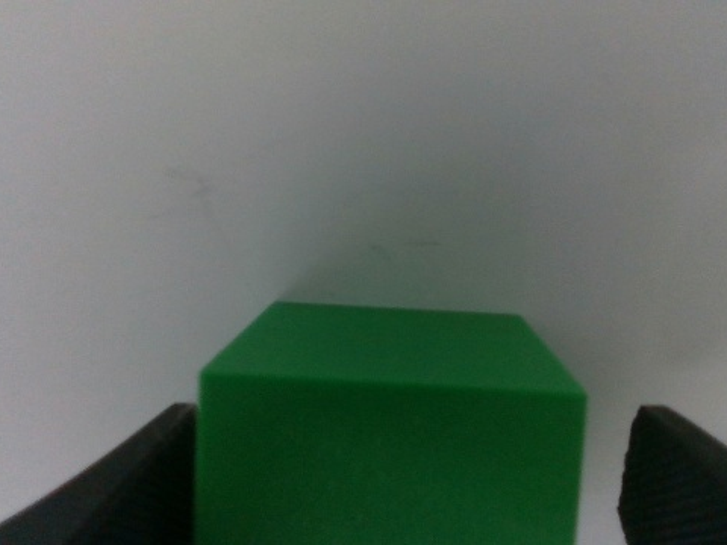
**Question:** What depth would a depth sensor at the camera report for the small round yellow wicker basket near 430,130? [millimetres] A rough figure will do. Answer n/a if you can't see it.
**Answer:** n/a

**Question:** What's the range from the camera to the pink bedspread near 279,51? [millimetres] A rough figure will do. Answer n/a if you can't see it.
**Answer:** n/a

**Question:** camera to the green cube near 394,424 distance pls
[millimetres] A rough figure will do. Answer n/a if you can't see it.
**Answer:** 88

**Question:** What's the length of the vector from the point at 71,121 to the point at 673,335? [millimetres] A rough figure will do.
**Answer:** 124

